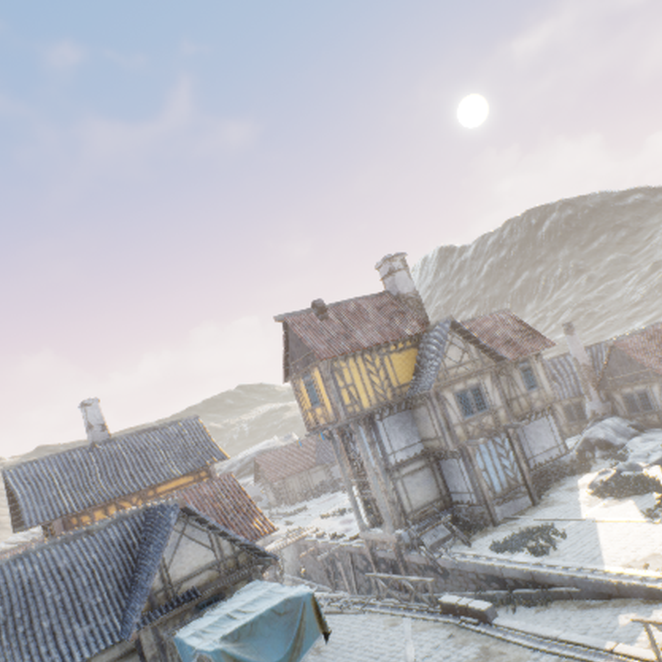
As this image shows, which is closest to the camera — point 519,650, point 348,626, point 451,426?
point 519,650

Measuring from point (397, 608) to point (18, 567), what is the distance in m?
12.3

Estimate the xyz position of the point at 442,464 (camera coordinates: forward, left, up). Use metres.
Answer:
(25.61, -5.69, -7.00)

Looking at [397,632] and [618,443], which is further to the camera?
[618,443]

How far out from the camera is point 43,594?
13692mm

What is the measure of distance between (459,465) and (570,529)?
230 inches

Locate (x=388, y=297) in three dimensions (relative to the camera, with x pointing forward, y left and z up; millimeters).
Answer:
(29134, -3208, 1675)

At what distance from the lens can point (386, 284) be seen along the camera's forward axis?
29.8 m

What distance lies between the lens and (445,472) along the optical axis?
25521mm

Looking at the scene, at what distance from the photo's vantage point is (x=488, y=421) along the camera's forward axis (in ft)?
81.3

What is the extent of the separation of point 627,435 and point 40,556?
1202 inches

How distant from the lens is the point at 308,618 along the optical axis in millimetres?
12628

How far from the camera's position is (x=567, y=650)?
1177 centimetres

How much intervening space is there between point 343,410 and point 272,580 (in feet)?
59.5

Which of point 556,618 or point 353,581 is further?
point 353,581

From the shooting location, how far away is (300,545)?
34.6m

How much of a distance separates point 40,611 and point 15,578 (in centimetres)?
134

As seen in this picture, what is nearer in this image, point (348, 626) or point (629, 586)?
point (629, 586)

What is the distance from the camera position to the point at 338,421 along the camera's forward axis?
77.8ft

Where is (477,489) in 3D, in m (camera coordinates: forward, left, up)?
(23.63, -6.93, -7.68)

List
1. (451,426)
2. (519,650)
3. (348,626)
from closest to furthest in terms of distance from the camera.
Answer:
(519,650) < (348,626) < (451,426)

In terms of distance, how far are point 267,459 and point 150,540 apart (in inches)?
1555

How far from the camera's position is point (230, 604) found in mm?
13827
